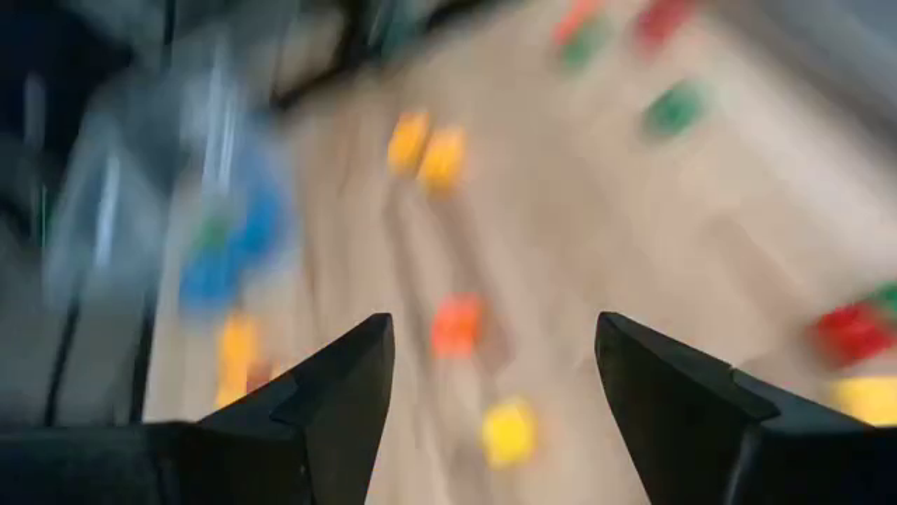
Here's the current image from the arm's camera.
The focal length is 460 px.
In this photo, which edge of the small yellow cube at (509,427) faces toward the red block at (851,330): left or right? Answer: Right
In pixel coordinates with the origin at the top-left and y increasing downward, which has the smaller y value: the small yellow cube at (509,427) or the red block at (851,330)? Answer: The red block
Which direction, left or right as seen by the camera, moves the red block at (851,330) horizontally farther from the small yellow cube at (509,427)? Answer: Right
